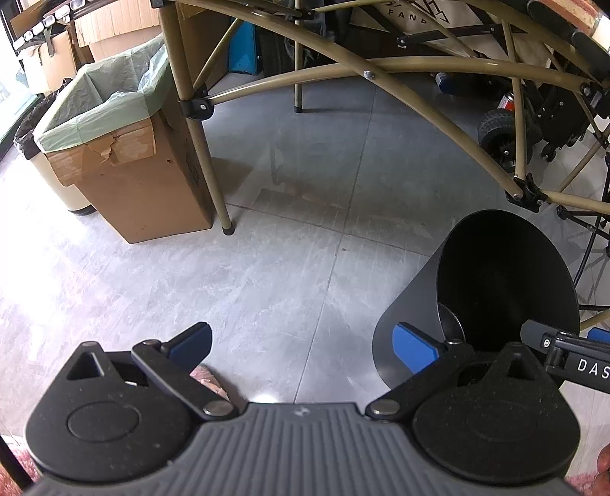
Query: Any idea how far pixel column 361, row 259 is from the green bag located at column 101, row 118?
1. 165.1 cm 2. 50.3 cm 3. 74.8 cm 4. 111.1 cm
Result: 2
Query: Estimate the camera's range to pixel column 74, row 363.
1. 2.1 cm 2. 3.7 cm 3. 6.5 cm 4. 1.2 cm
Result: 3
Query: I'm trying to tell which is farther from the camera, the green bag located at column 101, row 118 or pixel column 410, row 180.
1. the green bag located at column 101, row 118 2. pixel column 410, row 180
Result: 2
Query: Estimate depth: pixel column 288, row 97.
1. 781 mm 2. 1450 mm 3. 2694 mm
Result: 1
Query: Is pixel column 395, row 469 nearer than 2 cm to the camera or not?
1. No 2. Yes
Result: 1
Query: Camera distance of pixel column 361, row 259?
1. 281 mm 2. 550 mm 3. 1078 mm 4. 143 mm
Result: 2
